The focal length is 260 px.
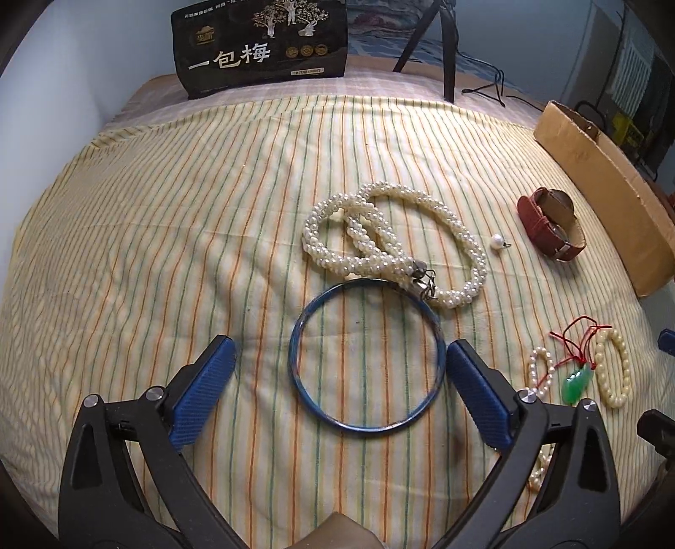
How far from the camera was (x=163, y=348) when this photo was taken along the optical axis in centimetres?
9.9

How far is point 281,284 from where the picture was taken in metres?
0.120

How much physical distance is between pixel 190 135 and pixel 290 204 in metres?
0.147

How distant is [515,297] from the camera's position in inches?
4.76

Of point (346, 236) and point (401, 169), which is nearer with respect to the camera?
point (346, 236)

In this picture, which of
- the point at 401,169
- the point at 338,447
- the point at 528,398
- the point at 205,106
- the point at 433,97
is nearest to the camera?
the point at 528,398

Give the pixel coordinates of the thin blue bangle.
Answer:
(366, 358)

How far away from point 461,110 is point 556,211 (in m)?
0.163

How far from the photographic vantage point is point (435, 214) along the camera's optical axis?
0.150 metres

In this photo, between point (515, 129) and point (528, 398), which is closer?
point (528, 398)

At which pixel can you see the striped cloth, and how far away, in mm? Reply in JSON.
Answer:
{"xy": [169, 211], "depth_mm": 142}

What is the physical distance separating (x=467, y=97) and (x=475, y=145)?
18.1 cm

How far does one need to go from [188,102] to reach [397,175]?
30.1 cm

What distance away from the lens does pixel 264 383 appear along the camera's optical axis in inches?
3.81

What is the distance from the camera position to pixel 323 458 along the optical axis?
0.269ft

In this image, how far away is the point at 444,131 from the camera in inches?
8.27

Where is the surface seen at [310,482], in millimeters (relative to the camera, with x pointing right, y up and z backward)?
(-11, -85, -76)

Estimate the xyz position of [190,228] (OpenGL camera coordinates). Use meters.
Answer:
(-0.087, 0.022, -0.135)

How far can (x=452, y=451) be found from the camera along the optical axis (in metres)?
0.083
